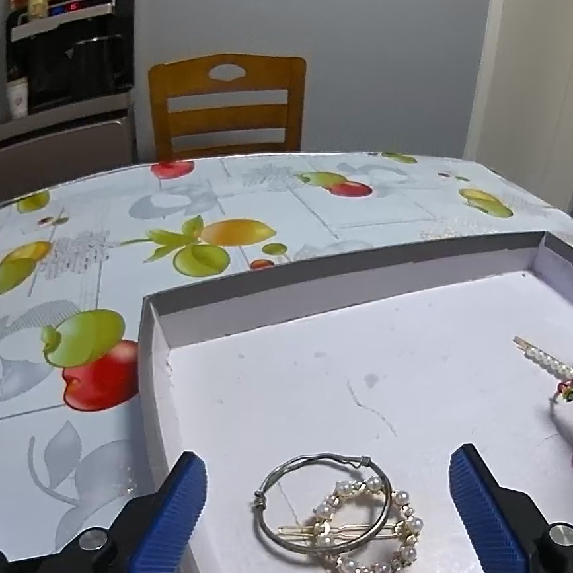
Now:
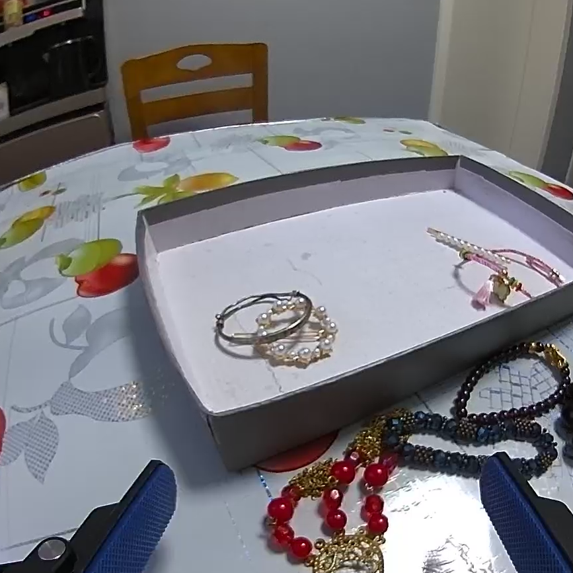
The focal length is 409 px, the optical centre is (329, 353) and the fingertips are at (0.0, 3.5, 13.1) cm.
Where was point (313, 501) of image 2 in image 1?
out of view
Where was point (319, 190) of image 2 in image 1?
[386, 273]
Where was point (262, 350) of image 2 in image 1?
[322, 560]
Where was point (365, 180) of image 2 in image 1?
[441, 261]
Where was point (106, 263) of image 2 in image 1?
[103, 353]
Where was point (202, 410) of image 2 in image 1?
out of view
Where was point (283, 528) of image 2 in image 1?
out of view
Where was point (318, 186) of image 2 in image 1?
[385, 269]
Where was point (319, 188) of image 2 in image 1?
[386, 271]
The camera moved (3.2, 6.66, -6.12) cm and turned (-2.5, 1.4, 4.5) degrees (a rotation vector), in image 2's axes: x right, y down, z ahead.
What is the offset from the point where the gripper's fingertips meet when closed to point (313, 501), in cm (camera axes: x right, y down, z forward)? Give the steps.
Match in image 1: out of view, so can't triangulate
Depth: about 14.5 cm
Right of the camera: about -0.6 cm
Down from the camera: about 5.5 cm
From the fingertips = (right, down, depth) - fingertips = (-0.6, 5.5, 14.5) - (0.0, 3.5, 13.1) = (-0.6, 2.0, 1.4) cm
Is that point where the fingertips would close? no
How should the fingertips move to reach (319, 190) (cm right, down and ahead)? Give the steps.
Match in image 1: (386, 273)
Lens distortion: too large to triangulate
Depth: about 29.9 cm
Right of the camera: about -0.8 cm
Down from the camera: about -12.7 cm
From the fingertips = (right, down, depth) - fingertips = (-0.8, -12.7, 29.9) - (0.0, 3.5, 13.1) = (-0.8, -16.2, 16.8) cm
Is that point where the fingertips would close? no
